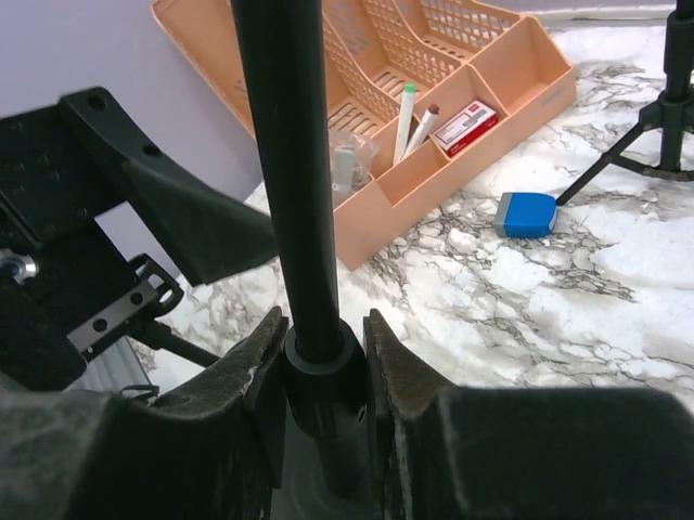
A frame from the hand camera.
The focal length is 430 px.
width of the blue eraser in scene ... 5 centimetres
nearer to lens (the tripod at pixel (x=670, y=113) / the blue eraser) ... the tripod
